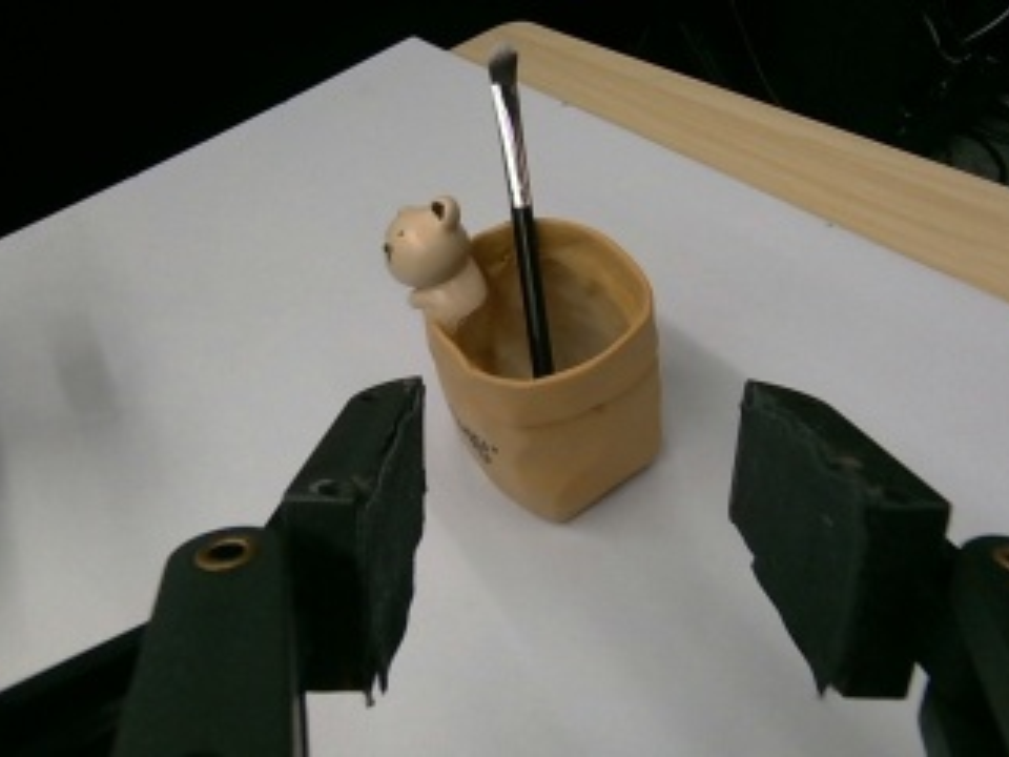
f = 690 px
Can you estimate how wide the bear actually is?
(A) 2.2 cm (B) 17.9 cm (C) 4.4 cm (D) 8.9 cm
A
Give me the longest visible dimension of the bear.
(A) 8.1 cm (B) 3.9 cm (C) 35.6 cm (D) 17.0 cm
B
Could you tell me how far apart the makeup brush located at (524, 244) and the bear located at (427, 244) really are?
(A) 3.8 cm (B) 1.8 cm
A
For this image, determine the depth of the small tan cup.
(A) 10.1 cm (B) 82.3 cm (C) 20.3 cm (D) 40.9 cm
C
